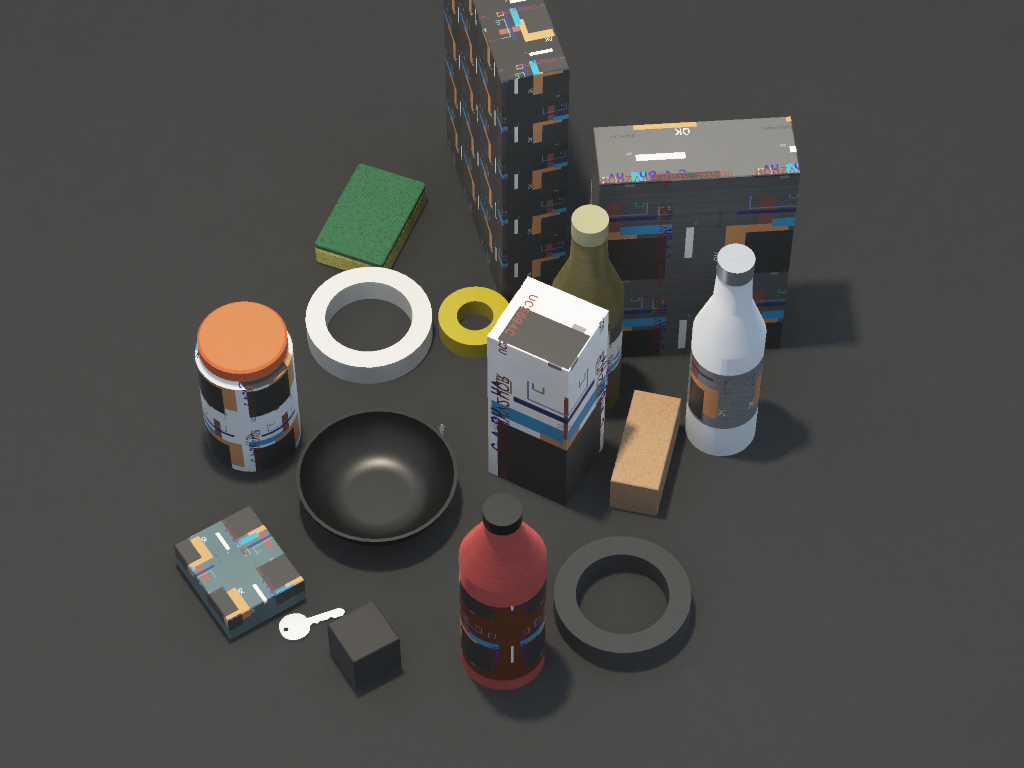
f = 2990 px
point-to-point distance the jar at (x=248, y=386)–the box at (x=510, y=133) ... 30 centimeters
the spot at (x=1022, y=532) distance from lens ... 249 centimeters
farther item, the jar at (x=248, y=386) vs the spot at (x=632, y=67) ... the spot at (x=632, y=67)
